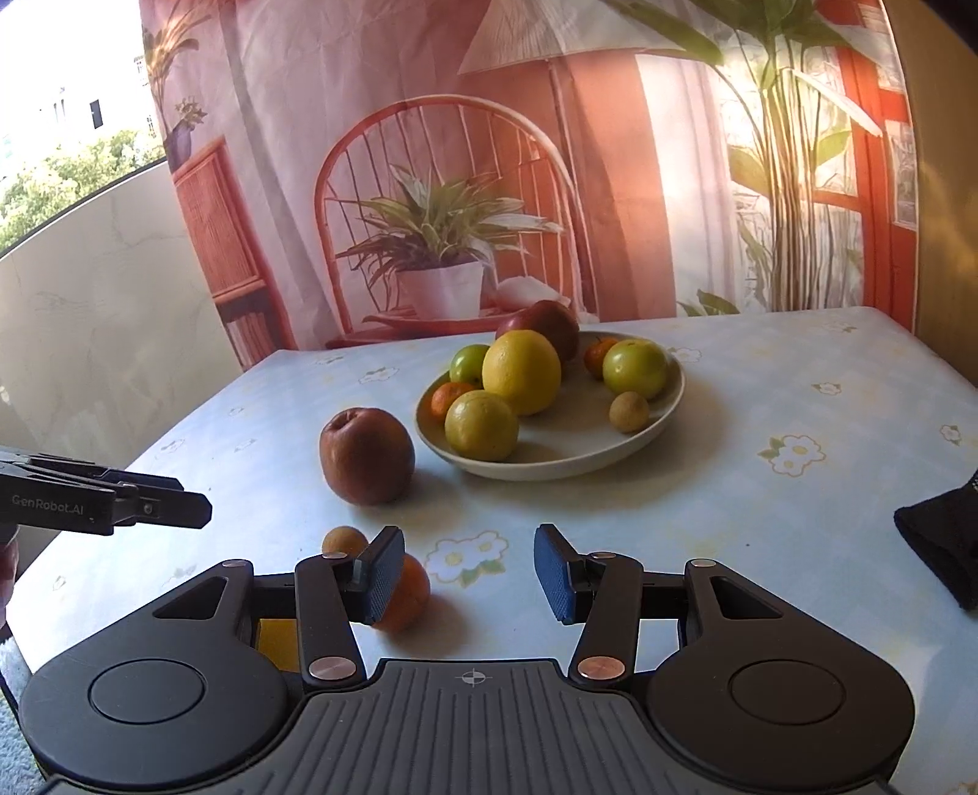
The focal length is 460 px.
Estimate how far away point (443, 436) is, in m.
0.317
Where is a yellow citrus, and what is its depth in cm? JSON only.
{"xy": [521, 366], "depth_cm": 30.2}
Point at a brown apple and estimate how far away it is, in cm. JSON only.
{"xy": [365, 445], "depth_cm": 26.8}
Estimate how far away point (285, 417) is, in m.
0.457
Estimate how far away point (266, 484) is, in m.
0.348
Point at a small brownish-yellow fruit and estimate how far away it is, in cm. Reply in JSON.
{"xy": [629, 410], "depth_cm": 27.4}
